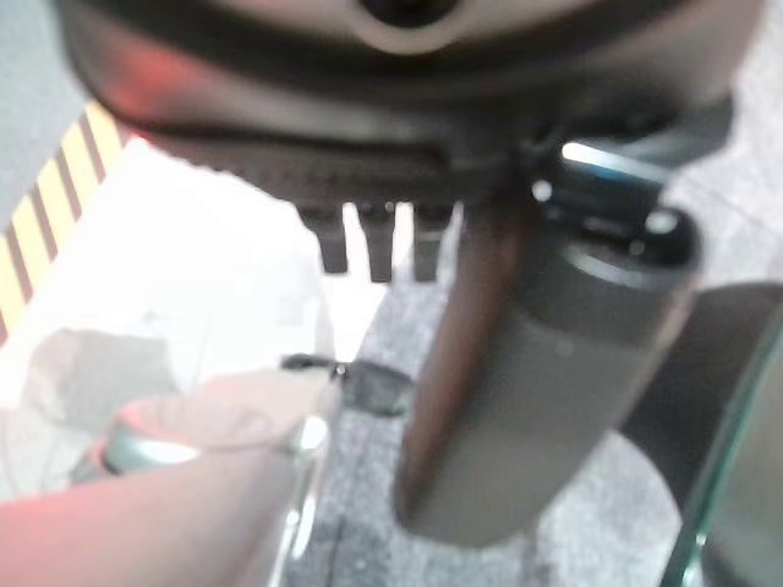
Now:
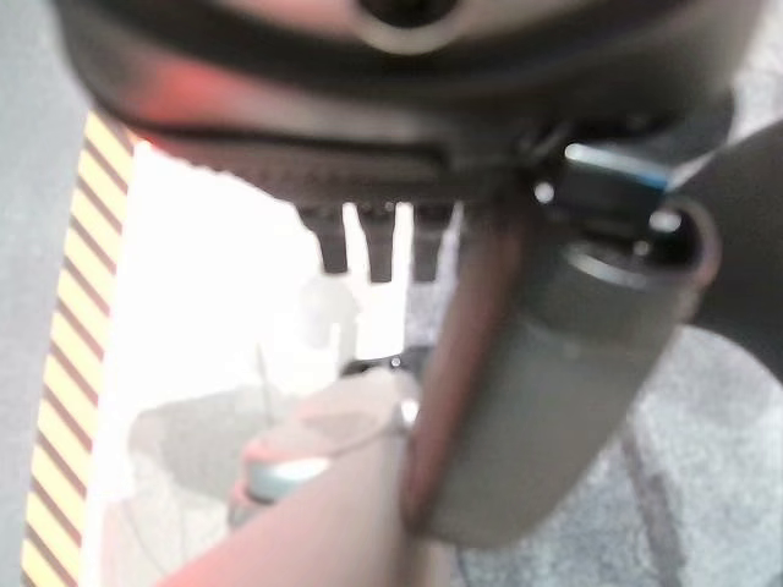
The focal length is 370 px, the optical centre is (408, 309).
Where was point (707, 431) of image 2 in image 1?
[607, 539]
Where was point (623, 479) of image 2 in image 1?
[514, 558]
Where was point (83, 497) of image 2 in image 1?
out of view
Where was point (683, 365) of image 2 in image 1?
[606, 468]
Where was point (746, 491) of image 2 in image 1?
out of view
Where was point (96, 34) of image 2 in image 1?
on the gripper
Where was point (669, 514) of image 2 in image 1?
out of view
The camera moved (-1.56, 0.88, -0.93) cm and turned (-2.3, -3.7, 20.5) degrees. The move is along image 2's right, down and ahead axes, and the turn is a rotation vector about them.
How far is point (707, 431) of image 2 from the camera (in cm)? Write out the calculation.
In image 1: (607, 539)
Lens distortion: small
Corrected for the turn = (607, 539) rotated by (2.3, 3.7, -20.5) degrees = (702, 439)
Parallax in y = 439 − 431 = 8 px, too small to triangulate
Depth ≈ 53.5 cm
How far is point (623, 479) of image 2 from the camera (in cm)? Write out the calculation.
In image 1: (514, 558)
Lens distortion: small
Corrected for the turn = (514, 558) rotated by (2.3, 3.7, -20.5) degrees = (616, 487)
Parallax in y = 487 − 479 = 8 px, too small to triangulate
Depth ≈ 51.5 cm
